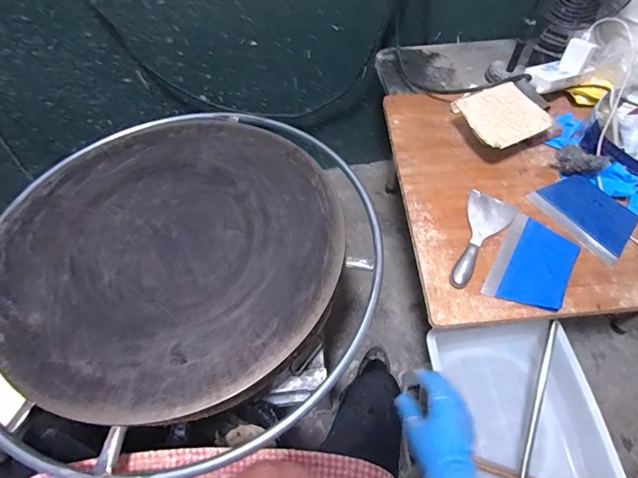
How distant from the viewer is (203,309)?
0.600 meters

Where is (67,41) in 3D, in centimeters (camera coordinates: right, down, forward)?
(-60.1, -47.7, 97.9)

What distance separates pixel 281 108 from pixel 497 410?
1.003 metres

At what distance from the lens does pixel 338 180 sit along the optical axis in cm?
142.2

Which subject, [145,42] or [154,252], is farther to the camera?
[145,42]

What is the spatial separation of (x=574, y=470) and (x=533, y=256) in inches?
16.38

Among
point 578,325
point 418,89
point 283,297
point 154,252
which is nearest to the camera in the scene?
point 283,297

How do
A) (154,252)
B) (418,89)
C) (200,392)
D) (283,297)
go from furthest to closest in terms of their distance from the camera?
(418,89)
(154,252)
(283,297)
(200,392)

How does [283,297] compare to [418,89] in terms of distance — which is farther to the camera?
[418,89]

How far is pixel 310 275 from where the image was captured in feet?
2.004

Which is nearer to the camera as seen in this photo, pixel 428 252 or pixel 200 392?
pixel 200 392

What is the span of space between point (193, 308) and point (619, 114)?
916 millimetres

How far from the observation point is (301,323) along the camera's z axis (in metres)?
0.572

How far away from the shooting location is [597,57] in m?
0.834

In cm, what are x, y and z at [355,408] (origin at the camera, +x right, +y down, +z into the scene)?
(6.4, 28.8, 61.6)

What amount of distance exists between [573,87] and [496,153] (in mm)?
269

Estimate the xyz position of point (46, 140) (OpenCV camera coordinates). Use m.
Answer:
(-0.820, -0.298, 1.231)

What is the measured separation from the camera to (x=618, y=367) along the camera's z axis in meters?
1.034

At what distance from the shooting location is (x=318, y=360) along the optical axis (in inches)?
30.26

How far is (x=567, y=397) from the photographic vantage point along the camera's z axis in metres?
0.656

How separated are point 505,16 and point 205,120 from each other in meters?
0.893

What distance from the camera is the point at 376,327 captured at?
1144 mm

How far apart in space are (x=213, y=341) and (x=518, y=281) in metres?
0.508
